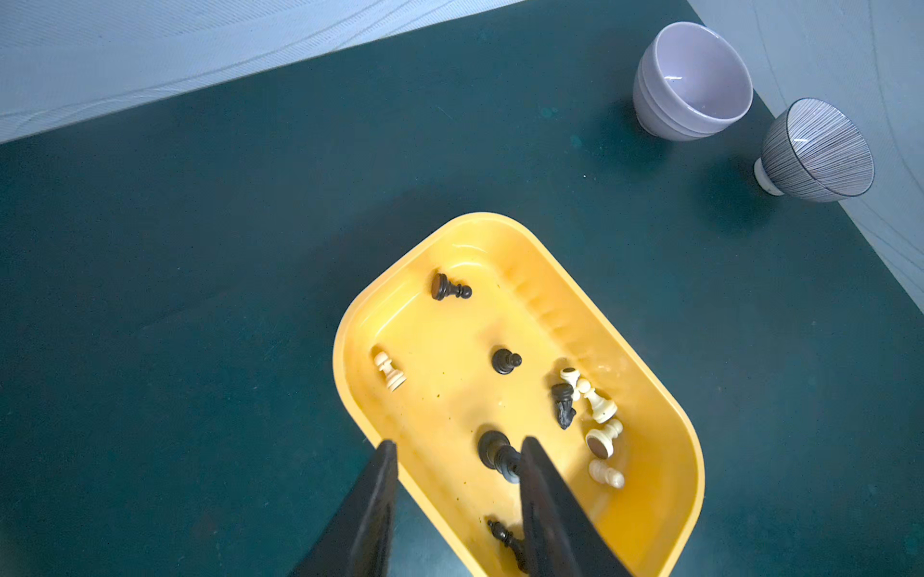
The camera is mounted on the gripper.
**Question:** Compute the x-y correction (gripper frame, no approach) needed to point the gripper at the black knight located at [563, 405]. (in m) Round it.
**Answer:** Right 0.08 m; down 0.11 m.

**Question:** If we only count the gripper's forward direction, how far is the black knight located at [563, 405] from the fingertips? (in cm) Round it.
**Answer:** 13 cm.

